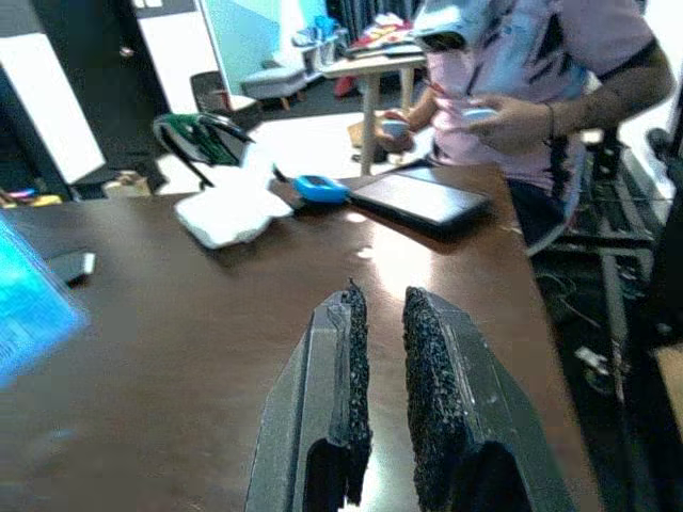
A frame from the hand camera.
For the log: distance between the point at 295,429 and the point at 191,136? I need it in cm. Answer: 112.2 cm
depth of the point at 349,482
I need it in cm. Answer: 6.9 cm
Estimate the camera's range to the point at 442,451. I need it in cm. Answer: 7.0 cm
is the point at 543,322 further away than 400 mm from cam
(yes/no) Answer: no
